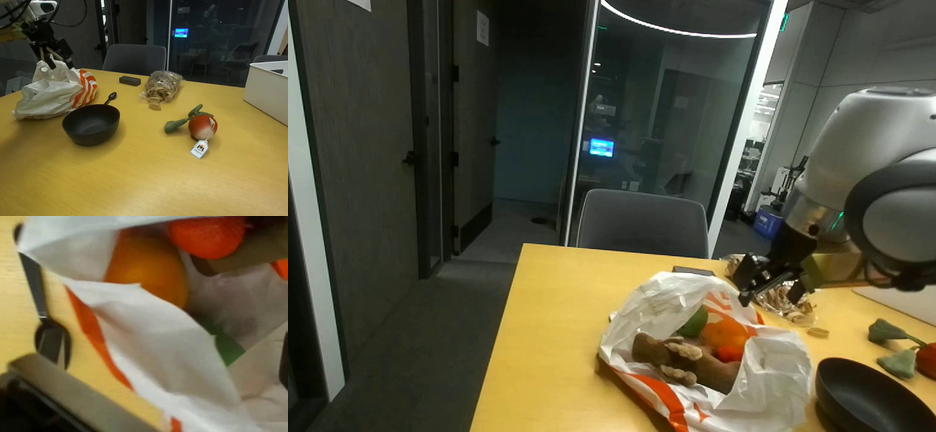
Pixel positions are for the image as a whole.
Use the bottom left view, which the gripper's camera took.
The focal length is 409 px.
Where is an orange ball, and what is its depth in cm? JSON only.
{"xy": [151, 265], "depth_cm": 27.7}
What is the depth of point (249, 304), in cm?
35.2
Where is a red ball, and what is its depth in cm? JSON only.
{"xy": [206, 235], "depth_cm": 24.4}
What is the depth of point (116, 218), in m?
0.169
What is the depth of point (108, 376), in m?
0.434
